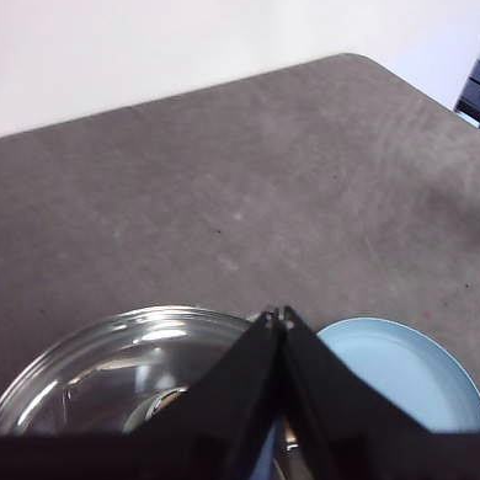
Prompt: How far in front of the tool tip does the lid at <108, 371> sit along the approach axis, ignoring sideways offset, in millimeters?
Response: About 226 millimeters.

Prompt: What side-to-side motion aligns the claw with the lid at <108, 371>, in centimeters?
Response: Left 12.3 centimeters.

